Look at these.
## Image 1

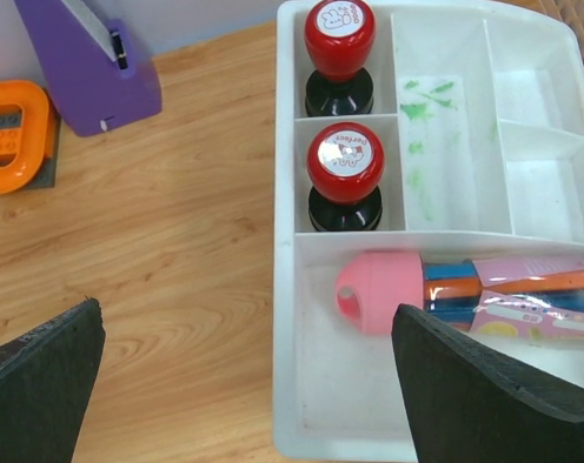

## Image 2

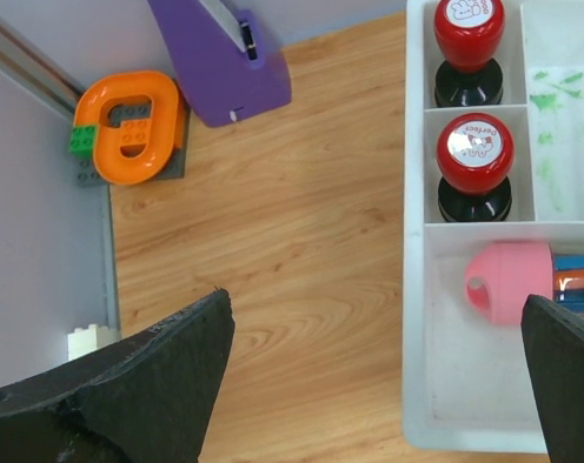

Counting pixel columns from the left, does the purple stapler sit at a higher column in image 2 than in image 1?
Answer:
yes
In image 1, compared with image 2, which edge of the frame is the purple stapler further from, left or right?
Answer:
right
